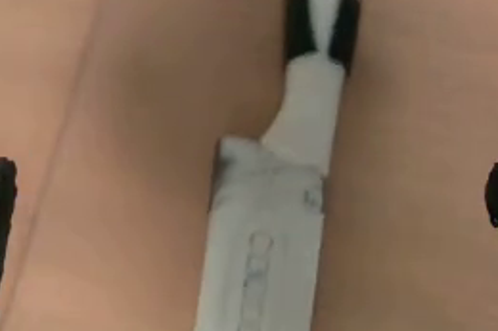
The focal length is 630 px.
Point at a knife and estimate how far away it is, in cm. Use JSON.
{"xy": [261, 310], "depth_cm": 25.1}
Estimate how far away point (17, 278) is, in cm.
26.7
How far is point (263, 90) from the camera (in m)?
0.290
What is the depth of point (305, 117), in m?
0.268
